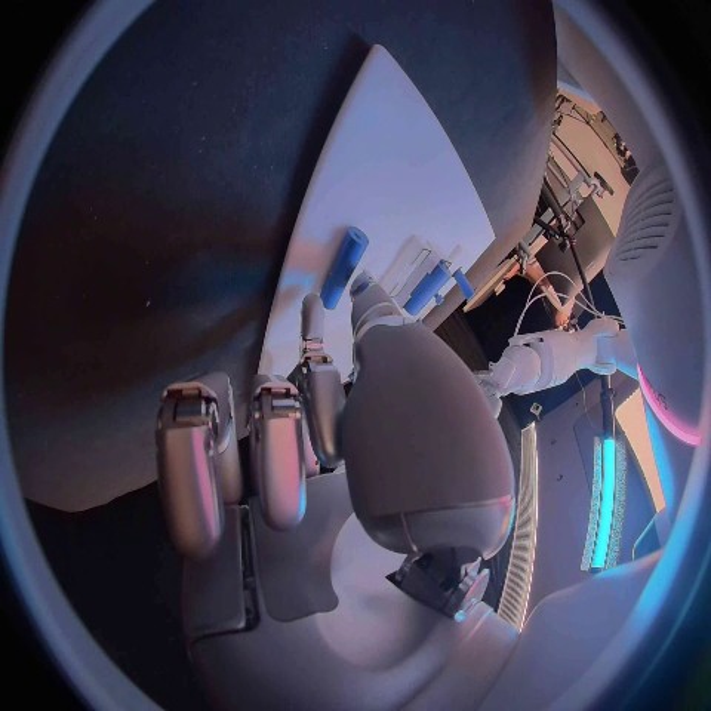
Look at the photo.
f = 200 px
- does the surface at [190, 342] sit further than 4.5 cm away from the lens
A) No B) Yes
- B)
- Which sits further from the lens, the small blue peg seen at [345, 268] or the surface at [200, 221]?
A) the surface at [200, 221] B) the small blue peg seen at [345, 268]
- B)
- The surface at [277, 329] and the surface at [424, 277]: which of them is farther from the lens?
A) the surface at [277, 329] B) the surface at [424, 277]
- B)
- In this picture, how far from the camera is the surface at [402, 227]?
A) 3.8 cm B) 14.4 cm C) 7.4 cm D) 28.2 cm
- B)
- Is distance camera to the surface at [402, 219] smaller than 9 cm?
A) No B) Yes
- A)
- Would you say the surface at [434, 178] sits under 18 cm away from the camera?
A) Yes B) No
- A)
